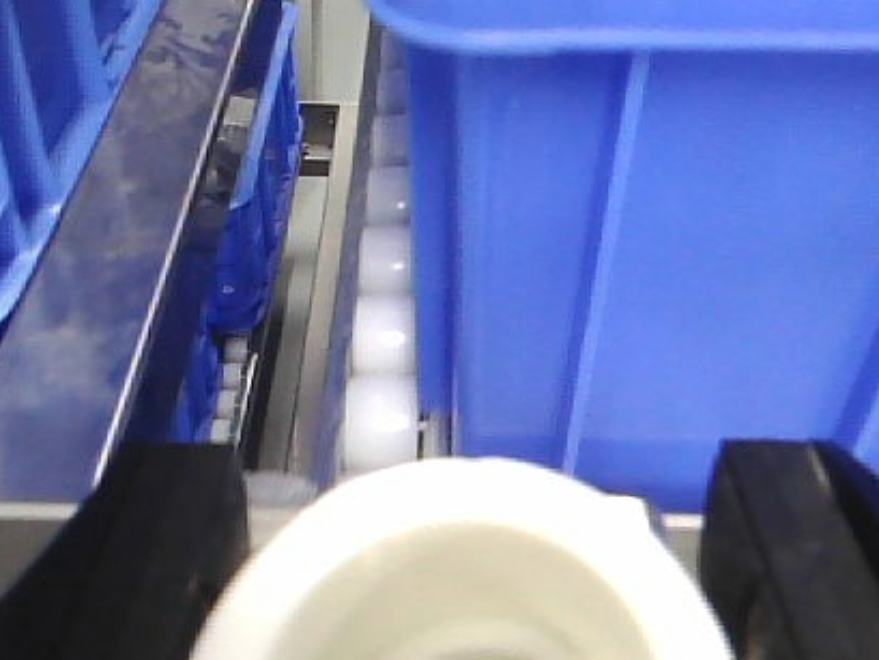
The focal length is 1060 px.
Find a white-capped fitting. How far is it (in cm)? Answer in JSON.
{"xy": [439, 575], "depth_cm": 9.7}
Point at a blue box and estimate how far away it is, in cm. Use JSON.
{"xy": [783, 35], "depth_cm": 17.0}
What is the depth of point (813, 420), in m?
0.258
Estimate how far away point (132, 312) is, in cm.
30.4
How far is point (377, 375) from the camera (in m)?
0.318
